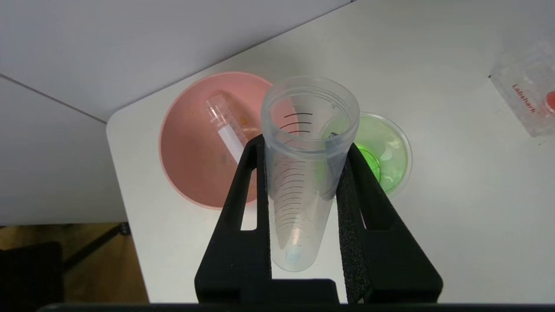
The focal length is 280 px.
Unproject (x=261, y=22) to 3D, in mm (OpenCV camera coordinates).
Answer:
(-17, -168, 356)

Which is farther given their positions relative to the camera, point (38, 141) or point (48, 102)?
point (38, 141)

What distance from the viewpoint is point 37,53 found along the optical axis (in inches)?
10.67

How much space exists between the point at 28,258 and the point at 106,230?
48.3 centimetres

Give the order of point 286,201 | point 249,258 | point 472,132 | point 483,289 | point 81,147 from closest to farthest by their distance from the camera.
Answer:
point 249,258
point 286,201
point 483,289
point 472,132
point 81,147

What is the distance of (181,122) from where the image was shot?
320 millimetres

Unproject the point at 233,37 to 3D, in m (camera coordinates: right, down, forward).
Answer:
(-0.053, -0.151, 0.362)

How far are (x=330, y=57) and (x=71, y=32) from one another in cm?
29.2

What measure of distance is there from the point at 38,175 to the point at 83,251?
0.587 m

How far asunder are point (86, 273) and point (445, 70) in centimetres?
141.4

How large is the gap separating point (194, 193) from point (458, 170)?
30.0cm

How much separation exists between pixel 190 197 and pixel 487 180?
330 mm

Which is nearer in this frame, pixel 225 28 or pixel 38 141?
pixel 225 28

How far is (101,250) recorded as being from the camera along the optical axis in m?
1.160

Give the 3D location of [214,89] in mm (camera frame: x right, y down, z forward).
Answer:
(-69, -74, 322)

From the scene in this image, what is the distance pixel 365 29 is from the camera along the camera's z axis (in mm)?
377

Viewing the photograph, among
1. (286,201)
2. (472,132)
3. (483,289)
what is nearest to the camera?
(286,201)

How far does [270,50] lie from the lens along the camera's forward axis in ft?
1.278

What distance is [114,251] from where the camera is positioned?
1.150 meters

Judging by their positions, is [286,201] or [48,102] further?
[48,102]

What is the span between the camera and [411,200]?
324 millimetres

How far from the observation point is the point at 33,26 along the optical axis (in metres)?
0.246

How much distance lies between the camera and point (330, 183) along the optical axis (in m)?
0.110
